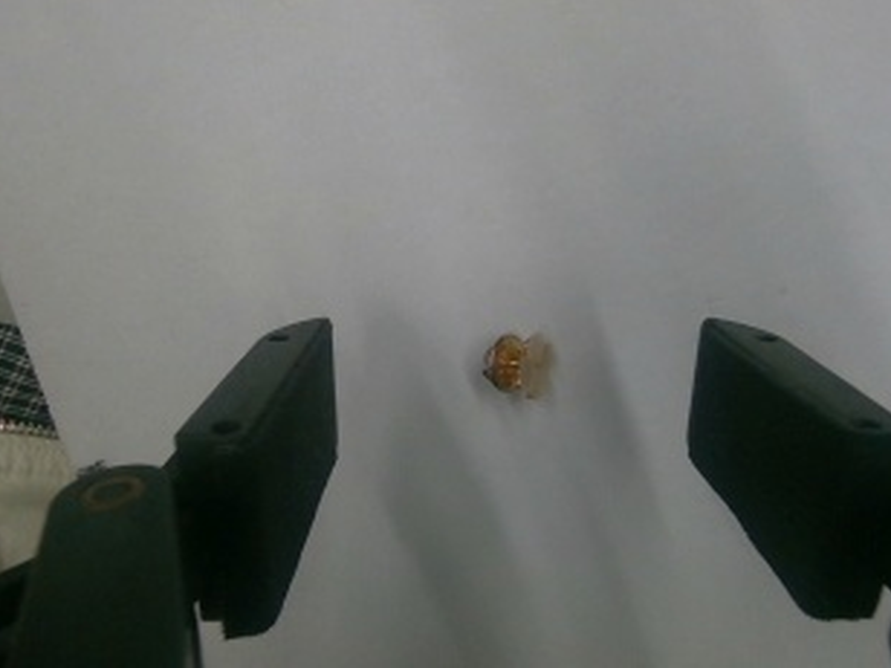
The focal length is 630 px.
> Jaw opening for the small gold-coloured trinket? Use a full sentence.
To grasp the small gold-coloured trinket, the gripper must open about 0.5in.
